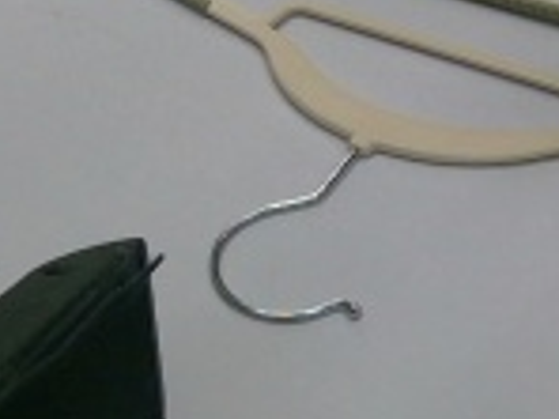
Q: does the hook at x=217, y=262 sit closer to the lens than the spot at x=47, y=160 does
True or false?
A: True
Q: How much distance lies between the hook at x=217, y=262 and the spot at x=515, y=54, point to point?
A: About 15.7 centimetres
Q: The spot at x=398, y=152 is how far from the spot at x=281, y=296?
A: About 7.4 centimetres
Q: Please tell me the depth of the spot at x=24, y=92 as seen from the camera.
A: About 32.4 centimetres
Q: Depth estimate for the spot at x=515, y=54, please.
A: About 32.5 centimetres
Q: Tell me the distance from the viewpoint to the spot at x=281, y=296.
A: About 24.0 centimetres
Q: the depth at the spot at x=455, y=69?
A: About 31.8 centimetres
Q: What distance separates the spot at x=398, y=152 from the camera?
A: About 28.3 centimetres
